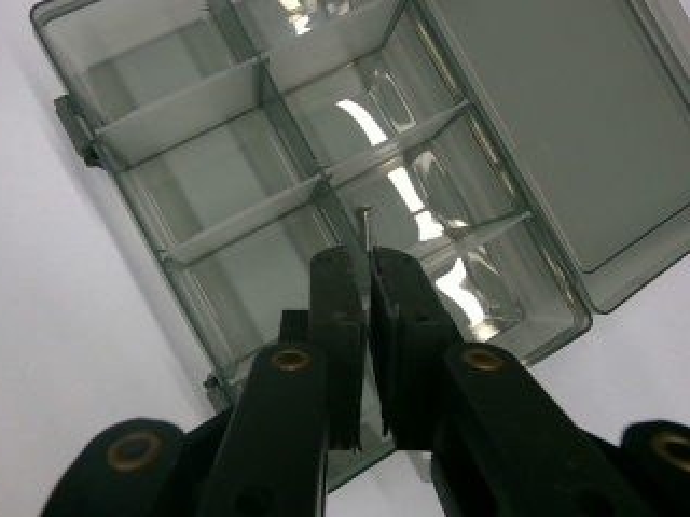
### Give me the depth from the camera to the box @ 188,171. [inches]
~7.8 inches

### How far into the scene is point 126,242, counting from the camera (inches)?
~7.5 inches

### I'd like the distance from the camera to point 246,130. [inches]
~8.0 inches

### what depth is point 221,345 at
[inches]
~7.6 inches

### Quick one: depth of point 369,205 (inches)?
~8.1 inches

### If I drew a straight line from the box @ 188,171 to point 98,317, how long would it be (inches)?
~2.8 inches

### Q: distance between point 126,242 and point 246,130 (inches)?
~2.8 inches

